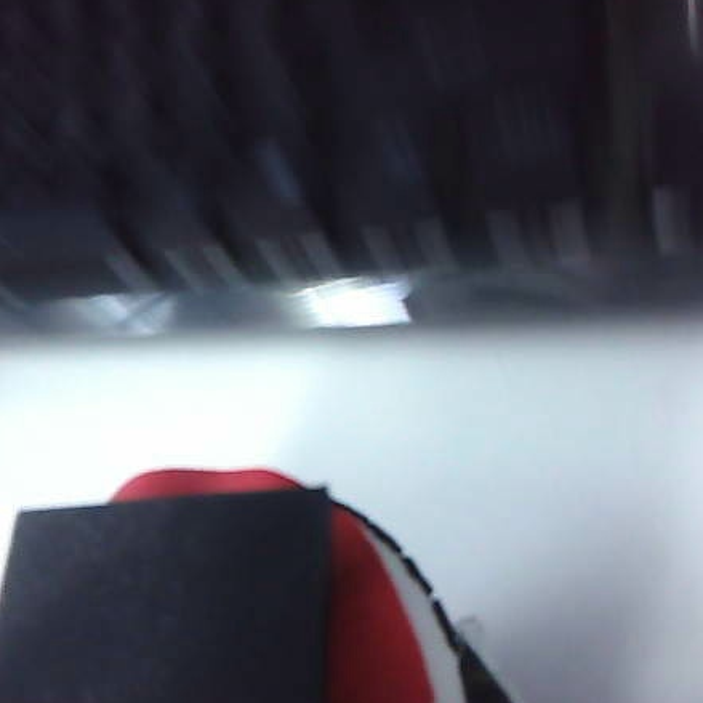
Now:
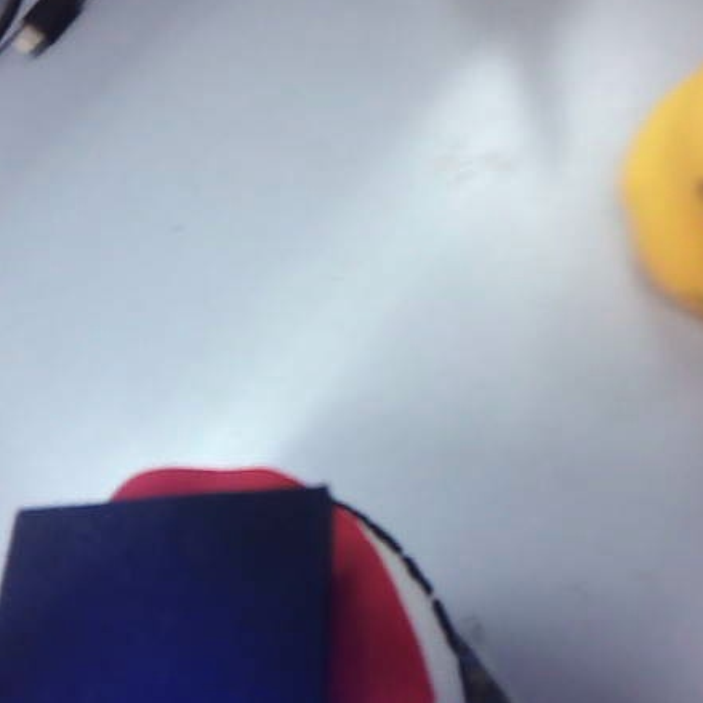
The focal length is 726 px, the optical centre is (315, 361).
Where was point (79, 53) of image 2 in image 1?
out of view
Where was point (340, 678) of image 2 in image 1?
on the gripper
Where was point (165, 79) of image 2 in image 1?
out of view
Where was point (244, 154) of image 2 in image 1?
out of view
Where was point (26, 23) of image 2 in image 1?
out of view
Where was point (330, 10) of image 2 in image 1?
out of view
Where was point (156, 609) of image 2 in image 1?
on the gripper
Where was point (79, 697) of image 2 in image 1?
on the gripper
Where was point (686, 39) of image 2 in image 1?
out of view
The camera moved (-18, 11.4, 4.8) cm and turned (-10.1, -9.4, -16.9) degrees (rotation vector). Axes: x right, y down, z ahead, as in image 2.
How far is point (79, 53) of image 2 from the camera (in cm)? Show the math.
Same point in image 1: out of view, so can't triangulate
Depth by eye: about 23.6 cm
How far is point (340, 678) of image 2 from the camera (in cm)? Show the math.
Same point in image 1: it moves with the camera, so can't triangulate
Depth by eye: about 6.2 cm
